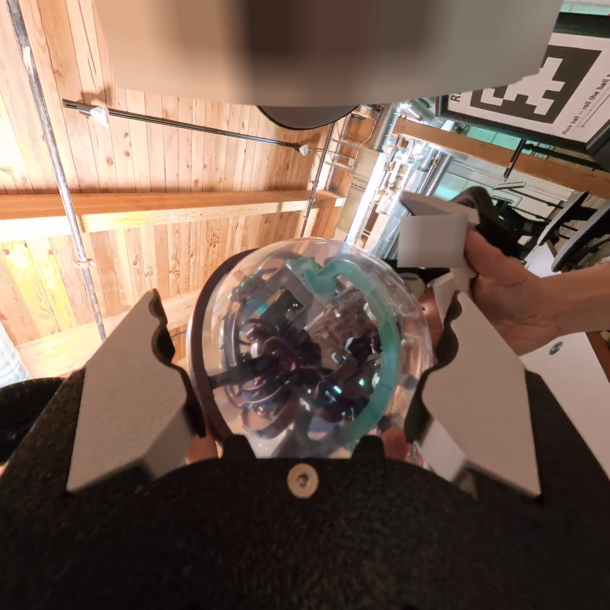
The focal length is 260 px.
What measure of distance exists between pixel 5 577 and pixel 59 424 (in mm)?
29

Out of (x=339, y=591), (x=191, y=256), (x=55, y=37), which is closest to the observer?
(x=339, y=591)

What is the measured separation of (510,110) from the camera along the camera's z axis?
0.49 m

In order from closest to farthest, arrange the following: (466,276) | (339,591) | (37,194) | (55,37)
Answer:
1. (339,591)
2. (466,276)
3. (55,37)
4. (37,194)

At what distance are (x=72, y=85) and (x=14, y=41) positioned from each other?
26.2 cm

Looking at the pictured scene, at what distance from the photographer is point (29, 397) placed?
924 millimetres

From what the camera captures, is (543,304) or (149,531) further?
(543,304)

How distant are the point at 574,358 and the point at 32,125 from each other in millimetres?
2746

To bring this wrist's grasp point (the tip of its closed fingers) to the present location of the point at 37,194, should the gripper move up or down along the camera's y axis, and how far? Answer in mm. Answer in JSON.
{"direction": "up", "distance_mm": 751}

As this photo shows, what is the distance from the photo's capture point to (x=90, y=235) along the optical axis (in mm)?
2151

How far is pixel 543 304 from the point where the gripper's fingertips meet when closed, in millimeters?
193

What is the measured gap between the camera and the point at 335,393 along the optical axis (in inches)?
5.09

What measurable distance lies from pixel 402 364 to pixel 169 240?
306.4 cm

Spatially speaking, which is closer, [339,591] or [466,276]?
[339,591]

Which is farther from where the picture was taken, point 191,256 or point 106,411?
point 191,256

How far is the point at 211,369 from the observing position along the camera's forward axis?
0.12m

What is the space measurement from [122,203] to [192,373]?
8.165 ft

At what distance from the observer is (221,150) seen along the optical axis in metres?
2.61

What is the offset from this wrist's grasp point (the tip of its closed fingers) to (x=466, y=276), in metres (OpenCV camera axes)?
(0.125, -0.008, 0.045)

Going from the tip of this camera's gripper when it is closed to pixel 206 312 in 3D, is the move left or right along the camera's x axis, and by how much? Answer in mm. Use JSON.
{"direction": "left", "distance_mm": 52}

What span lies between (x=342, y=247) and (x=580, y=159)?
178.68 inches

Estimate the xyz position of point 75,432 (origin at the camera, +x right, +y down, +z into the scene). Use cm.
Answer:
(-5.5, 3.1, 6.2)

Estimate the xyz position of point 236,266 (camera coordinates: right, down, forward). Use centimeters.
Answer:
(-3.9, -2.2, 14.6)

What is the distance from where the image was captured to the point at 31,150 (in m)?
1.65

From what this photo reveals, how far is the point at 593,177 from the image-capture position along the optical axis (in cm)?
273.5

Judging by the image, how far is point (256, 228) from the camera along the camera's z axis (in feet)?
11.88

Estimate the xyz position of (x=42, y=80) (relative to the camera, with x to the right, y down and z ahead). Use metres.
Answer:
(-1.570, -1.341, 1.531)
